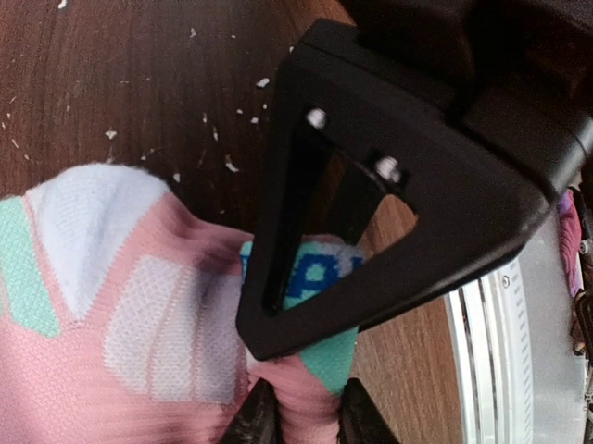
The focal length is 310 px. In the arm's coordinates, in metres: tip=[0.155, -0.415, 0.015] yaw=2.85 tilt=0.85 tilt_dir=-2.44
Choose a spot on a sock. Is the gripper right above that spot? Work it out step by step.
Sock: at (122, 349)
Where the gripper would land: (308, 392)
Error right in the picture ≈ -0.057 m
Error up in the picture ≈ 0.014 m
Picture right, in the arm's axes = (cos(yaw), sin(yaw)) = (cos(2.85), sin(2.85)) = (-0.958, 0.287)
Picture up, in the arm's axes = (-sin(yaw), cos(yaw)) = (-0.287, -0.958)
Move = error right × picture right + error up × picture up = -0.057 × (-0.958, 0.287) + 0.014 × (-0.287, -0.958) = (0.051, -0.030) m
Goal = tip + move = (0.155, -0.415) + (0.051, -0.030) = (0.206, -0.445) m
Length of the move = √(0.051² + (-0.030)²) = 0.059 m
Lined up (within 0.02 m)? 0.059 ≥ 0.02, so no
